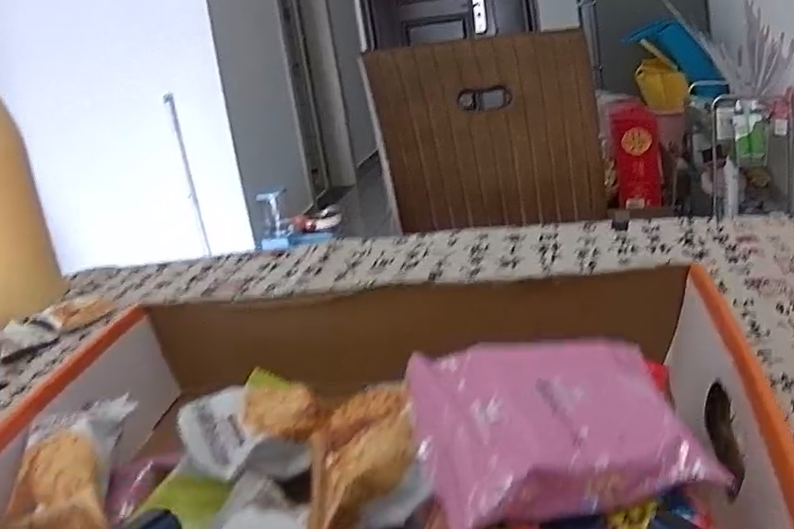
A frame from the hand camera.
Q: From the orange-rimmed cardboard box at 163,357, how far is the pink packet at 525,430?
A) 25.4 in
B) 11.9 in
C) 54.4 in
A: B)
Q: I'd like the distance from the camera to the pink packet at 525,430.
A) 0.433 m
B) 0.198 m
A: B)
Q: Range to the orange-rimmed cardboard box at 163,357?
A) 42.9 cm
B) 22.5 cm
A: A)
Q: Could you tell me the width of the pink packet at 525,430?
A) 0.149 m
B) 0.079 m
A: B)
